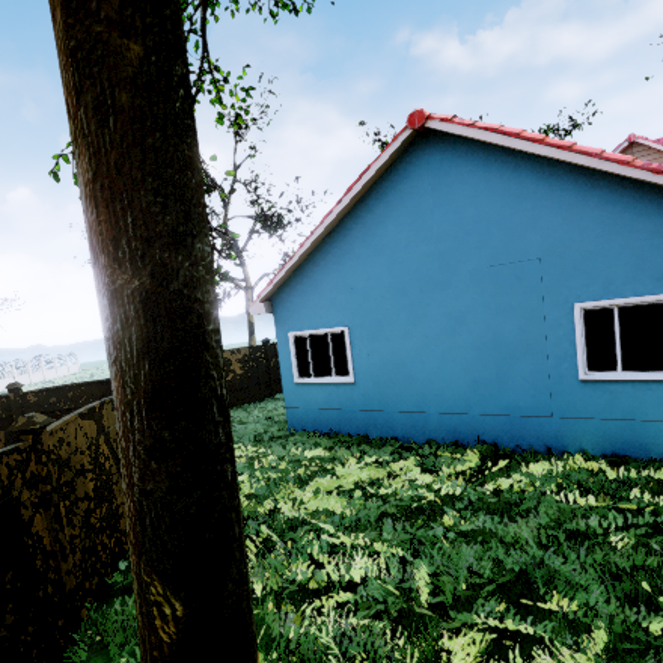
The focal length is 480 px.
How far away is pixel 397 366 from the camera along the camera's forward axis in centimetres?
1124

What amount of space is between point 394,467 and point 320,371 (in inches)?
154

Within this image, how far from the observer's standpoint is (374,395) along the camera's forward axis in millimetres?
11696

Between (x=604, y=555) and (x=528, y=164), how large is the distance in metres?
6.69

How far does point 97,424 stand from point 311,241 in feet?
23.3

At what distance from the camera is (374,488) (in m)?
8.92

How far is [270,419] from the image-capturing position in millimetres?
14947

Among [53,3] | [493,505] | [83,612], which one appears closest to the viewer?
[53,3]

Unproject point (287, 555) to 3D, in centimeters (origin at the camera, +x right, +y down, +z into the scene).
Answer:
(-59, 295, 611)

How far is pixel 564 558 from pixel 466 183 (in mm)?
7002

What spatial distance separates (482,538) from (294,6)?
9463 mm

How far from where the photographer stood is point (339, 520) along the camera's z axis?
717cm

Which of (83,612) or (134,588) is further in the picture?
(83,612)

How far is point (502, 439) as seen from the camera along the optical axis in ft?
32.5

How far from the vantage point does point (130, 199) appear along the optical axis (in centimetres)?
161

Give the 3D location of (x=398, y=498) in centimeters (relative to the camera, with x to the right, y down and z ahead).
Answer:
(110, 281, 795)

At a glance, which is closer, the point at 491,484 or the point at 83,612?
the point at 83,612

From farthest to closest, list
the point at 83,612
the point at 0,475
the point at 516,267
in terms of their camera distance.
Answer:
the point at 516,267 → the point at 83,612 → the point at 0,475

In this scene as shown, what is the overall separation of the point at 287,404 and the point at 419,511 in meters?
6.86

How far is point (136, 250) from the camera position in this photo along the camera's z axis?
1.63 m

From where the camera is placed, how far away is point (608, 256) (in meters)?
8.56

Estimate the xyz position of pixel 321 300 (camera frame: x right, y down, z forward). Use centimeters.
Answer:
(-28, -74, 1239)

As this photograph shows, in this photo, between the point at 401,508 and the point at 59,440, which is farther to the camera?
the point at 401,508
